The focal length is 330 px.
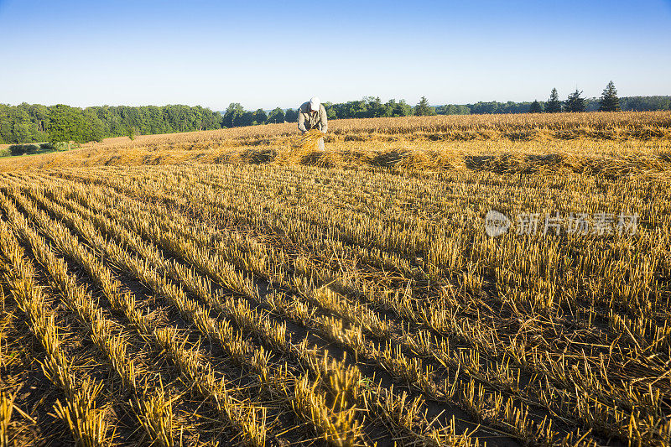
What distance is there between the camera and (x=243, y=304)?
11.0 ft

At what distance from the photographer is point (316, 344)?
9.45ft

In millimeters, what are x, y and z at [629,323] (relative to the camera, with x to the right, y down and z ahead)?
(2539, 862, 2809)

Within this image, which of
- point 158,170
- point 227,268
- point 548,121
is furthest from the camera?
point 548,121

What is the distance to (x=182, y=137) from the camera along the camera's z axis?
134 ft

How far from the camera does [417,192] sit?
787cm

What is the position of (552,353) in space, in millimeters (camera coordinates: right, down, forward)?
(1733, 1039, 2600)

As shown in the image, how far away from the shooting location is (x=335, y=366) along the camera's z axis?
99.9 inches

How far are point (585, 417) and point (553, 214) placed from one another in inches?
183

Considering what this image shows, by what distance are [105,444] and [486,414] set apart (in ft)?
7.80

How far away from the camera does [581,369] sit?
2443 millimetres

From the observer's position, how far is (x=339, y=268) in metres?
4.21

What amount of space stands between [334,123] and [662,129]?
2720 cm

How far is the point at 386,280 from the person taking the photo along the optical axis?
3.88 meters

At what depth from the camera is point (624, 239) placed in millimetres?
4520

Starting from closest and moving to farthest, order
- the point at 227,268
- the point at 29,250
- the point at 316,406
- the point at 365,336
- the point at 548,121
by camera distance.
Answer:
the point at 316,406 → the point at 365,336 → the point at 227,268 → the point at 29,250 → the point at 548,121

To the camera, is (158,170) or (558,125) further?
(558,125)

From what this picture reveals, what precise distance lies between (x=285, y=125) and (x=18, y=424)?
142 feet

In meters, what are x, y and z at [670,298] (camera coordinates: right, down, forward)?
(3.37, 0.75, 3.27)

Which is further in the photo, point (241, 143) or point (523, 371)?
point (241, 143)

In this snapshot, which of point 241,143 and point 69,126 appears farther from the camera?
point 69,126

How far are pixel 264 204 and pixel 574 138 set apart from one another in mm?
17328

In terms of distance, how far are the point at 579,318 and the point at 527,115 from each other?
123 feet
